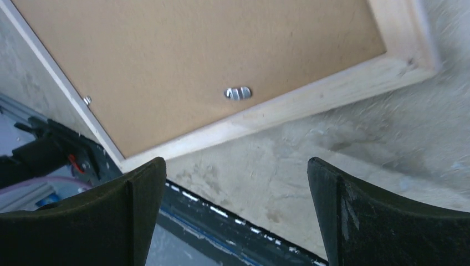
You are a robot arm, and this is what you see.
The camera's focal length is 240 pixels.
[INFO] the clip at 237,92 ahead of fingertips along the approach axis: 4.9 centimetres.
